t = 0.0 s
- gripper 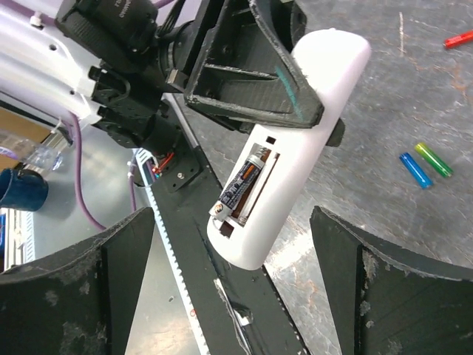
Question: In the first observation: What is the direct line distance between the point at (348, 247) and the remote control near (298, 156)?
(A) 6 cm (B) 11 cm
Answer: (A) 6 cm

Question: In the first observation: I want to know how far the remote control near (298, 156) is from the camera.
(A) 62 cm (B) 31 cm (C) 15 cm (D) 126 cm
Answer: (C) 15 cm

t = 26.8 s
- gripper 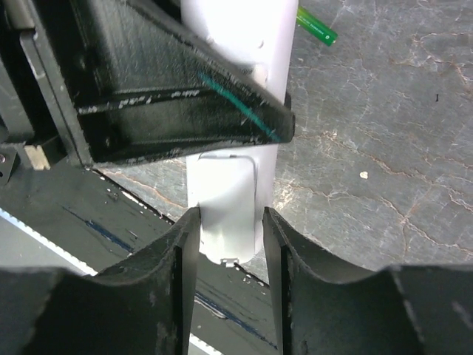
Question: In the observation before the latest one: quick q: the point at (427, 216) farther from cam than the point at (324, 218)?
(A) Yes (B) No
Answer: (A) Yes

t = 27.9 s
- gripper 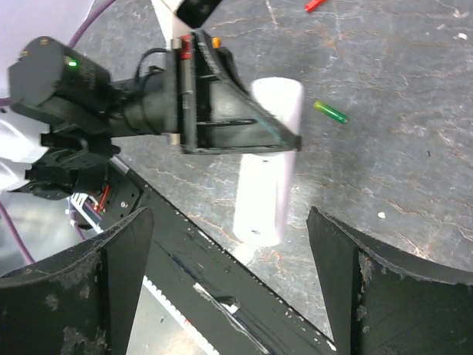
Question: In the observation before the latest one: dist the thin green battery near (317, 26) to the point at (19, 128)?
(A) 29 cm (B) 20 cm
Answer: (B) 20 cm

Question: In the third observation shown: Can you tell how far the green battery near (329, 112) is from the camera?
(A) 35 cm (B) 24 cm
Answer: (A) 35 cm

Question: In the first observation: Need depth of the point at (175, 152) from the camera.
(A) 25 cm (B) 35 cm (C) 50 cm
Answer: (C) 50 cm

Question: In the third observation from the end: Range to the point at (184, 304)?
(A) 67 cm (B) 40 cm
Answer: (B) 40 cm

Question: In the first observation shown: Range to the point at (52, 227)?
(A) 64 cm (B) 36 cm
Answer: (A) 64 cm

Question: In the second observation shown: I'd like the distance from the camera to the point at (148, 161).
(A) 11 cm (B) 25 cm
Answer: (A) 11 cm

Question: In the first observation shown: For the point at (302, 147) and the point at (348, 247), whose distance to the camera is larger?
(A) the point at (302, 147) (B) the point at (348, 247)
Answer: (A) the point at (302, 147)

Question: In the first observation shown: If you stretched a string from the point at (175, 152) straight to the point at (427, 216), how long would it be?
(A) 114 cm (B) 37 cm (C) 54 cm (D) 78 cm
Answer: (B) 37 cm

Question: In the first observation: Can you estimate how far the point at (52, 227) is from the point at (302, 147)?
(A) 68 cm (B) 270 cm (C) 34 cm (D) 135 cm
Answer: (A) 68 cm

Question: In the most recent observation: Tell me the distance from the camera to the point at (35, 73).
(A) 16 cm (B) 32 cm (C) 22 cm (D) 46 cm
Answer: (C) 22 cm

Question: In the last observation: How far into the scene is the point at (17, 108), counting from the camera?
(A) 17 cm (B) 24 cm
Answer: (B) 24 cm

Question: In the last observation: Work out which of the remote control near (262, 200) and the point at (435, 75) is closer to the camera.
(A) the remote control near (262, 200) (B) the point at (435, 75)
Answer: (A) the remote control near (262, 200)

